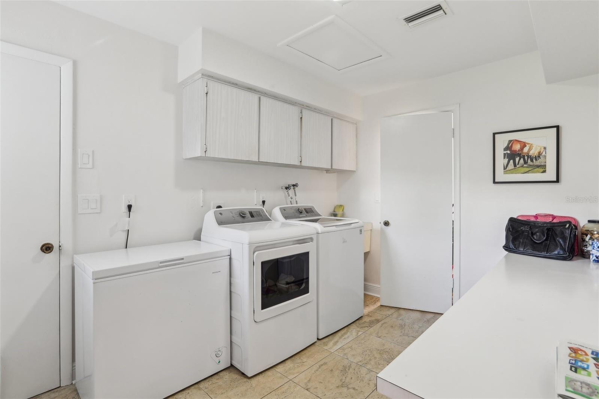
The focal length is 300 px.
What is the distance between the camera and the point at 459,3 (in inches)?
79.1

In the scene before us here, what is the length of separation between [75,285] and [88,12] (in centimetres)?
189

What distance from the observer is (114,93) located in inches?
88.0

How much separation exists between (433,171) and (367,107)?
1.24m

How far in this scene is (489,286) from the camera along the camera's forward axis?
1.56 metres

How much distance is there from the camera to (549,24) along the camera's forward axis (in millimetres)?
1557

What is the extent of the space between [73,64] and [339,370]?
9.37 ft

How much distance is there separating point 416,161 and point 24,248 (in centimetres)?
340

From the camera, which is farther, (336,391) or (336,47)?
(336,47)

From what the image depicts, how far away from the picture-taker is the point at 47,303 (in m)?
1.97

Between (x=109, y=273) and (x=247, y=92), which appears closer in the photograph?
(x=109, y=273)

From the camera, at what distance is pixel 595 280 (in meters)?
1.72

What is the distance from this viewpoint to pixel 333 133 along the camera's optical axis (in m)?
3.57

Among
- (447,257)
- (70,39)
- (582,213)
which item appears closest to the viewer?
(70,39)

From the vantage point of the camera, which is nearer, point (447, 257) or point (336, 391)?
point (336, 391)

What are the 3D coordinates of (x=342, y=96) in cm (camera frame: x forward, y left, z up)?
(359, -52, 123)

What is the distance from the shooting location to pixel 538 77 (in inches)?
104

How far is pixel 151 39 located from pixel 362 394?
304 centimetres

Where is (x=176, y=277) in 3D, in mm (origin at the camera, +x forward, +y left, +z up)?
(1922, 786, -500)

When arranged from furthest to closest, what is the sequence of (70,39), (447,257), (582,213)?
1. (447,257)
2. (582,213)
3. (70,39)

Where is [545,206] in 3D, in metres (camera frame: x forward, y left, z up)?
(2.63, -2.15, -0.06)

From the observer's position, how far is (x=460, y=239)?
310 centimetres

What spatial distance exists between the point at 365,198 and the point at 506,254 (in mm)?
1669
